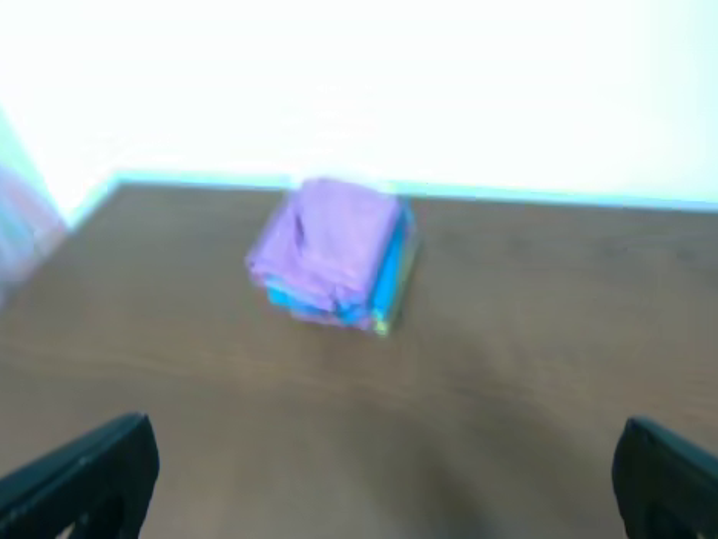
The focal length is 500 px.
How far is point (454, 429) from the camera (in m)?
0.444
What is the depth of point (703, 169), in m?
0.663
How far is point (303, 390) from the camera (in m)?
0.484
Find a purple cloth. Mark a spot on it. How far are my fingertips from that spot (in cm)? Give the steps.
Where the fingertips would meet: pixel (377, 439), depth ≈ 9.5 cm
Purple cloth: pixel (318, 254), depth ≈ 46.6 cm
Forward = object depth − fingertip depth = 46.6 − 9.5 = 37.1 cm
Right of the fingertips ≈ -5.9 cm
Down from the fingertips ≈ -4.2 cm
Straight-line distance = √(forward² + right² + down²) = √(37.1² + (-5.9)² + (-4.2)²) = 37.8 cm
